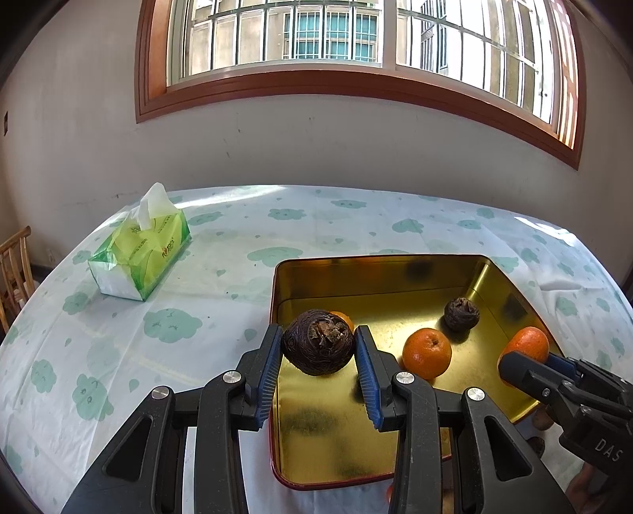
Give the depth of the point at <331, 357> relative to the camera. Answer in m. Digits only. 0.11
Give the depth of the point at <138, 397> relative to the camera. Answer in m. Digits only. 0.14
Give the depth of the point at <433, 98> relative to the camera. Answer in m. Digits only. 0.45
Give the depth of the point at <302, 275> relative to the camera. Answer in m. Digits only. 0.22
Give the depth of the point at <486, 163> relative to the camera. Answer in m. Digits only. 0.53
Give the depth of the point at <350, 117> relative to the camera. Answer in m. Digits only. 0.51
